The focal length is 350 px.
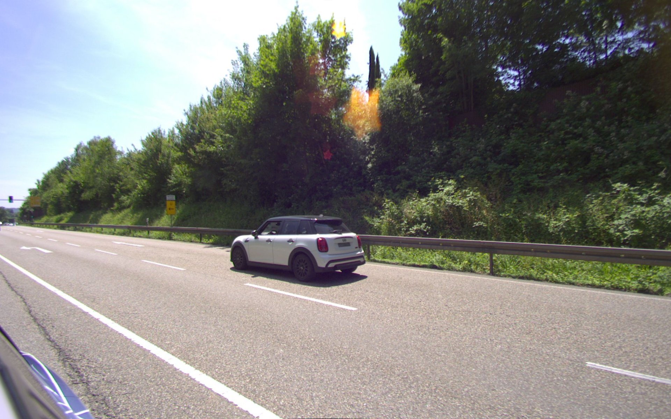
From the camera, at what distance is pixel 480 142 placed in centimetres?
1405

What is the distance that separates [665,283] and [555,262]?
200 cm

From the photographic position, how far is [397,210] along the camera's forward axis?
1330cm

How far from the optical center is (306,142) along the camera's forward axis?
1884 centimetres

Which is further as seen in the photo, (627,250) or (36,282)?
(36,282)

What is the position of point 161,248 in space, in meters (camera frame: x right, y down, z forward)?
(-7.91, 1.83, 16.31)

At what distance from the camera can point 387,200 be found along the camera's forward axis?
14.0 metres

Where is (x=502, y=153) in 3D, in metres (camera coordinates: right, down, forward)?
(6.87, -2.14, 13.92)

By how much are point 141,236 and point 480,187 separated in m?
24.2

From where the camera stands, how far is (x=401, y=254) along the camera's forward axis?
21.7 ft

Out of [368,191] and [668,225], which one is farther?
[368,191]

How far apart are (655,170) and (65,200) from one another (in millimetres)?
74816

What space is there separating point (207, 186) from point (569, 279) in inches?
933

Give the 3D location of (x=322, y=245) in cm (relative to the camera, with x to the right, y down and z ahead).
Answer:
(-17, 74, 723)

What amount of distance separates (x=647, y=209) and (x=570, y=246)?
2507 millimetres

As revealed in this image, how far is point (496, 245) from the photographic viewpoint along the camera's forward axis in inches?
351

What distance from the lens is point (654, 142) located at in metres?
10.2

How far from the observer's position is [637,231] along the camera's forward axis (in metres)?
8.21

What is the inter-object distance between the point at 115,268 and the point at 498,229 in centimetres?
1145

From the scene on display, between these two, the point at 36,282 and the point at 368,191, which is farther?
the point at 368,191

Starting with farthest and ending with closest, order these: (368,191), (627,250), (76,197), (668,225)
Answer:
(76,197)
(368,191)
(668,225)
(627,250)

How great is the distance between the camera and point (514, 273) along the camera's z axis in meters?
8.53

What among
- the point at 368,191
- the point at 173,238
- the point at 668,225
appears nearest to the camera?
the point at 668,225
